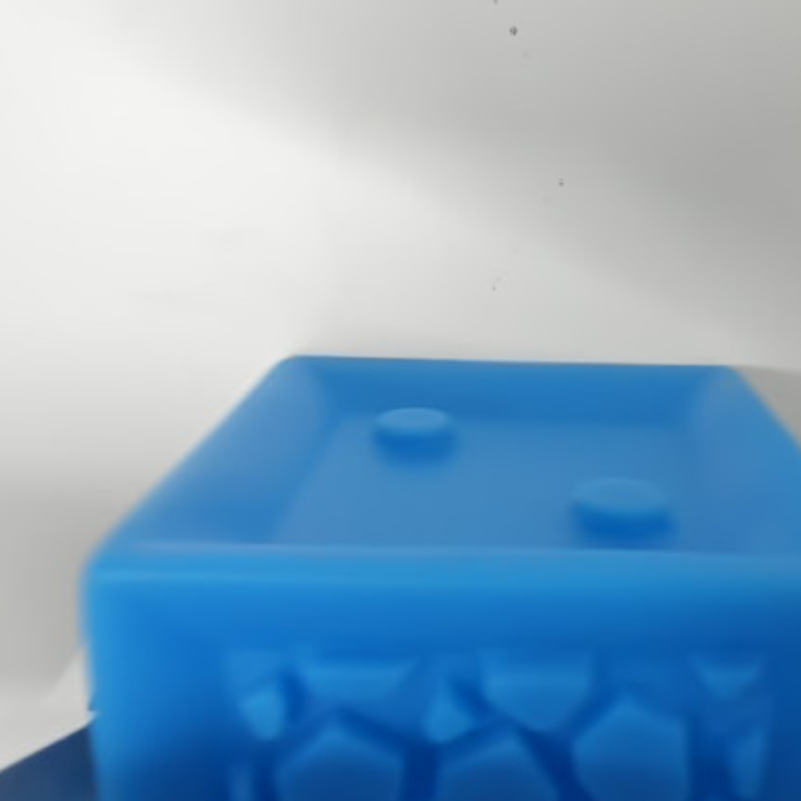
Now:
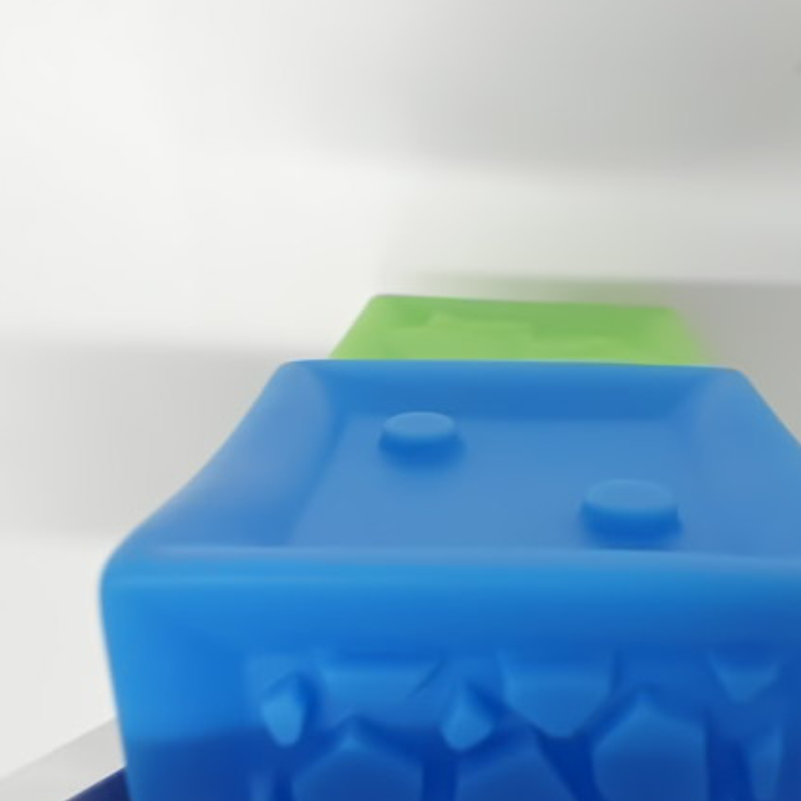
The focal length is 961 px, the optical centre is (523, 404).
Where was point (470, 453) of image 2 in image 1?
moved
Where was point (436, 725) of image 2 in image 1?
moved
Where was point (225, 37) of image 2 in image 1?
out of view
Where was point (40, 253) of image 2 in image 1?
out of view
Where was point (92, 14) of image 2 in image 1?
out of view
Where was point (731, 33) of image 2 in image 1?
out of view
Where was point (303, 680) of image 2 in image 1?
moved
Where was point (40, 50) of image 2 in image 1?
out of view
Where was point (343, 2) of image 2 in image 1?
out of view
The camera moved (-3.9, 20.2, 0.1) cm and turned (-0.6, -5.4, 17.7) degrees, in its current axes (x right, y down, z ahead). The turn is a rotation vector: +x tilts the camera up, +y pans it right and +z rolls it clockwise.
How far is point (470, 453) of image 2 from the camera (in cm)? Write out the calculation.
In image 1: it moved, so can't triangulate
Depth by eye ≈ 9.0 cm
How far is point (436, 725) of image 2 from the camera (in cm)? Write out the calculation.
In image 1: it moved, so can't triangulate
Depth by eye ≈ 7.1 cm
